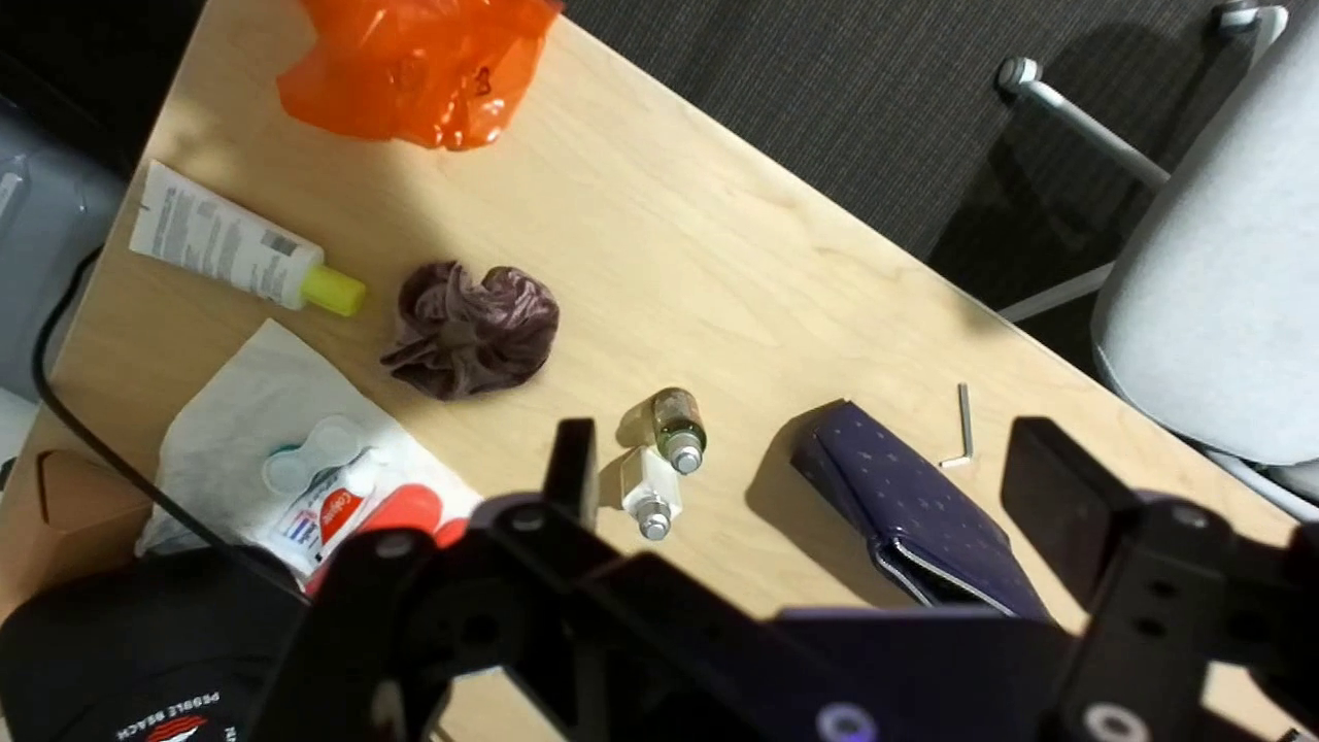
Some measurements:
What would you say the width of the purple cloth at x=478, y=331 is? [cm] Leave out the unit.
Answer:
8.8
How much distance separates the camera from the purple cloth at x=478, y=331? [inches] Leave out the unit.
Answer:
16.5
